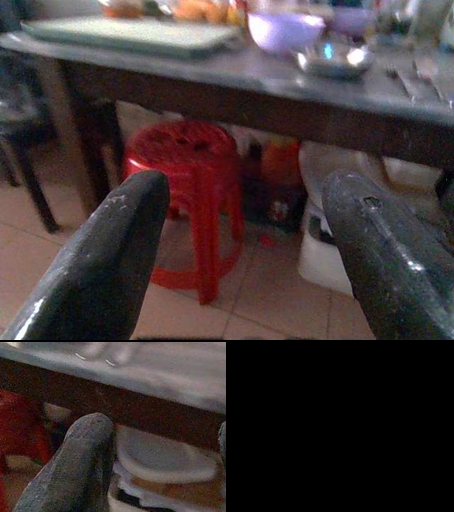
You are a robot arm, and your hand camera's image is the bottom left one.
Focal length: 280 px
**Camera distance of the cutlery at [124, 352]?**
Roughly 38.4 cm

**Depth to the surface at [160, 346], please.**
Roughly 41.3 cm

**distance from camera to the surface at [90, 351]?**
Roughly 38.0 cm

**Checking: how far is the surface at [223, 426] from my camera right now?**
Roughly 9.4 cm

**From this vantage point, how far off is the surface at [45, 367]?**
Roughly 37.0 cm

